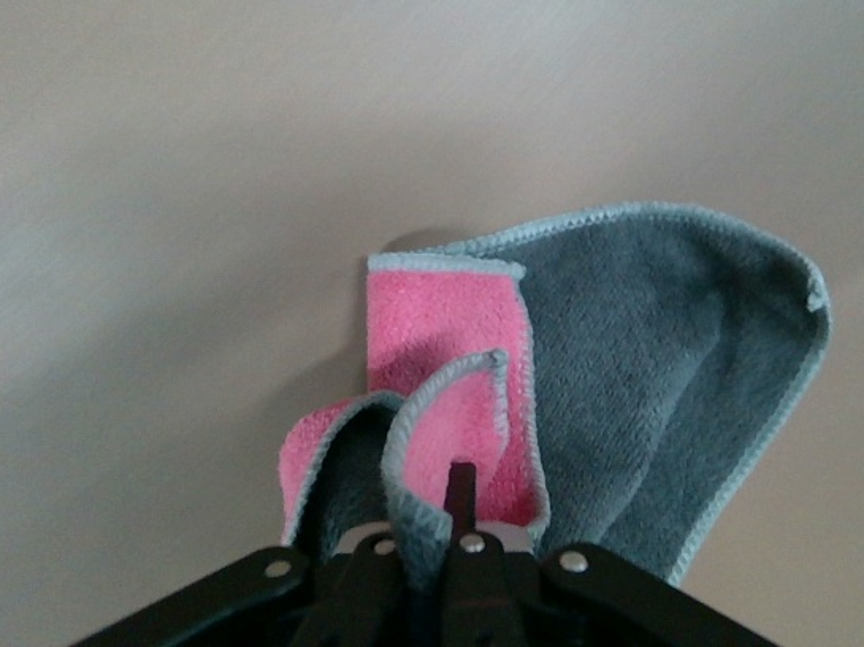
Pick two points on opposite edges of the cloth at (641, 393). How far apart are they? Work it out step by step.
Actual size ≈ 13.1 cm
Edge pixels: (349, 401), (804, 389)
Apparent size = √((804 − 349)² + (401 − 389)²) = 455 px
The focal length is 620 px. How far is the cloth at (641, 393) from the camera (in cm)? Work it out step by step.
Distance = focal length × actual size / apparent size = 620 × 13.1 / 455 = 17.9 cm
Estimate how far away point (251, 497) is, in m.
0.203
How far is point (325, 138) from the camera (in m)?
0.181
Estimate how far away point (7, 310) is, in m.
0.180
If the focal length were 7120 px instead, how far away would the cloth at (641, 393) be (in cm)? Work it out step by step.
Distance = focal length × actual size / apparent size = 7120 × 13.1 / 455 = 205.0 cm
